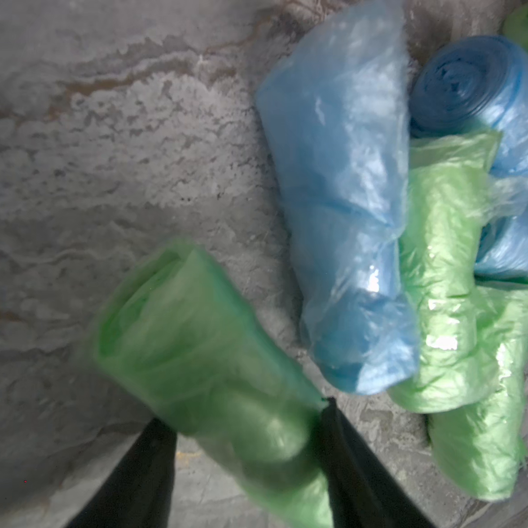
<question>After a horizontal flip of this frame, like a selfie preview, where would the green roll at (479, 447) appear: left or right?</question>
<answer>Left</answer>
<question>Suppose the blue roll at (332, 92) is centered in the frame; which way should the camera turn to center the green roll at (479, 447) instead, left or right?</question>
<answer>Right</answer>
